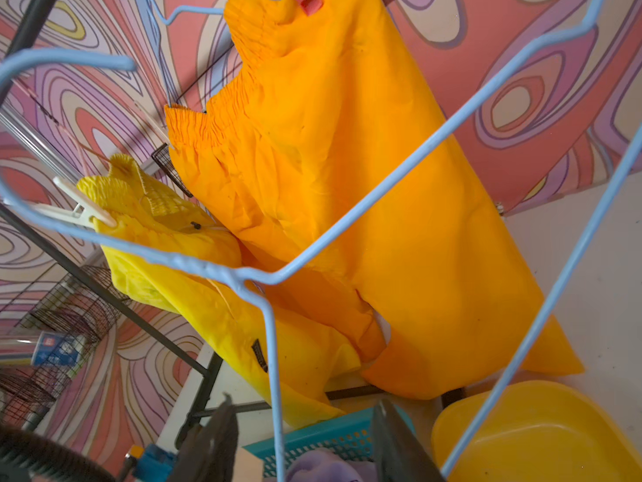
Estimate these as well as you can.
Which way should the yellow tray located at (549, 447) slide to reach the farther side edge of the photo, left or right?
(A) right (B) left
B
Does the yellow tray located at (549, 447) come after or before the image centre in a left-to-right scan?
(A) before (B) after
B
